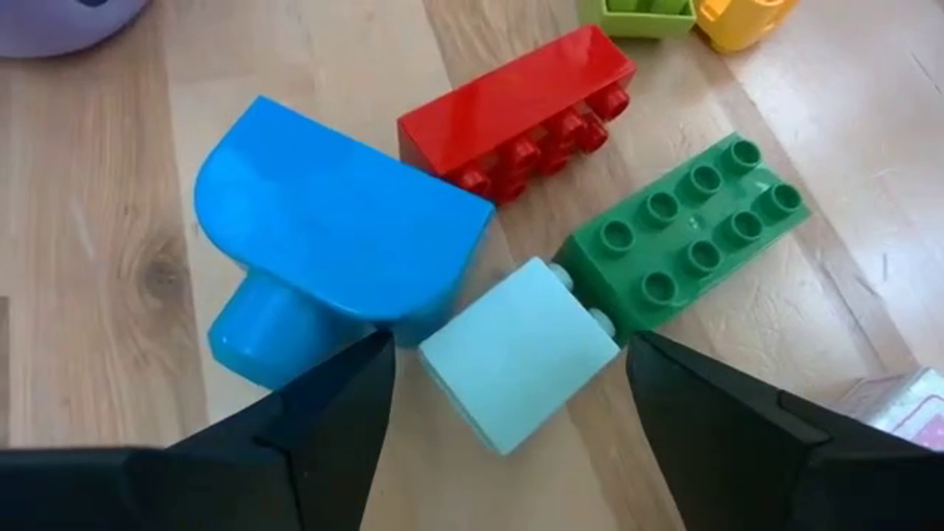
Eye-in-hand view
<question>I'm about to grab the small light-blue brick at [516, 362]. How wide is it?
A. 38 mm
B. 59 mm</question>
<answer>A</answer>
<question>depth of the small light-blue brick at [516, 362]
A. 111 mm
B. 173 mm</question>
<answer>A</answer>
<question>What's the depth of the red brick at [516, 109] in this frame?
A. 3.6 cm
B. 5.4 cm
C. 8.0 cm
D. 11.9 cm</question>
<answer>D</answer>
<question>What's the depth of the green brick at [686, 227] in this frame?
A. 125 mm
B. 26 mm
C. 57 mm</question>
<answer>A</answer>
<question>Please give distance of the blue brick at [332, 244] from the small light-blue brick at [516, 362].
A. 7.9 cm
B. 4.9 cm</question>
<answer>B</answer>
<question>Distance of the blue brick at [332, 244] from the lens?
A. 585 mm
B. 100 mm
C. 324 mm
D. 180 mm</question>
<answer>B</answer>
